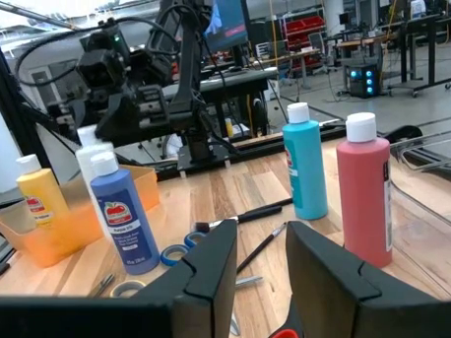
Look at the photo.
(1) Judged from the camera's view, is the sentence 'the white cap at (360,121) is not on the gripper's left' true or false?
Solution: True.
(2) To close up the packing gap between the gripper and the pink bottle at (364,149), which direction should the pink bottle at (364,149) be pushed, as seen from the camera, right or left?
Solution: Left.
